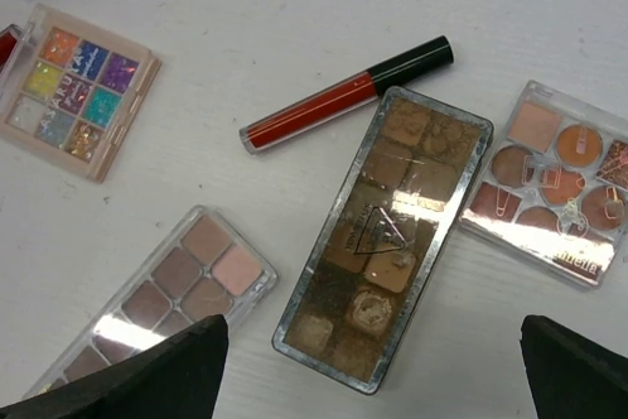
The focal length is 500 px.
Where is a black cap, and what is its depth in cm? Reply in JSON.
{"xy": [409, 66], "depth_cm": 22.1}
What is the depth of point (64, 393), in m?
0.09
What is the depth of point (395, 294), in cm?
21.6
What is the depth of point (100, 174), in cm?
24.5
